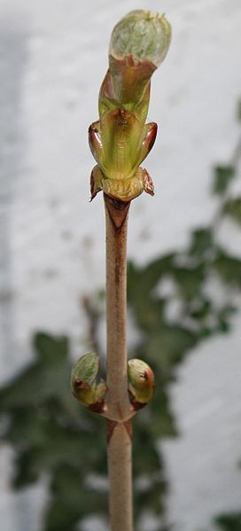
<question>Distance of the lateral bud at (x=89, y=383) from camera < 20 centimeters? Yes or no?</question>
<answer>No</answer>
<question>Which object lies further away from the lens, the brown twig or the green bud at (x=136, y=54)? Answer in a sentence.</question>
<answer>Between the brown twig and the green bud at (x=136, y=54), the greater distance from the camera belongs to the brown twig.</answer>
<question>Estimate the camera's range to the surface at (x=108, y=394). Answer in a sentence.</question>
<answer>The surface at (x=108, y=394) sits 39.4 centimeters from the camera.</answer>
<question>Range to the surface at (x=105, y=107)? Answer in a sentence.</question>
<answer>The surface at (x=105, y=107) lies at roughly 32.9 centimeters from the camera.</answer>
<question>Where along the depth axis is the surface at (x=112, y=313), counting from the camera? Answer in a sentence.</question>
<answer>In this image, the depth of the surface at (x=112, y=313) is roughly 36.7 centimeters.</answer>
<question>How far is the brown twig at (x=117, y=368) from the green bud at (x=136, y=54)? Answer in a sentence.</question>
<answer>The 3D distance between the brown twig at (x=117, y=368) and the green bud at (x=136, y=54) comes to 10.5 centimeters.</answer>
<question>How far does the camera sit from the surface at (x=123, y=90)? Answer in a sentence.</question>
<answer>The distance from the camera to the surface at (x=123, y=90) comes out to 31.8 centimeters.</answer>
